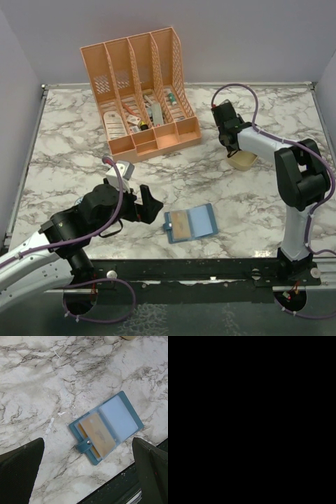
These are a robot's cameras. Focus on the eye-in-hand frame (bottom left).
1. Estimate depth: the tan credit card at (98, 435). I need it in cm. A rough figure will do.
32cm
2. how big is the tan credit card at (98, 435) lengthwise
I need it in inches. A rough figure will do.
4in
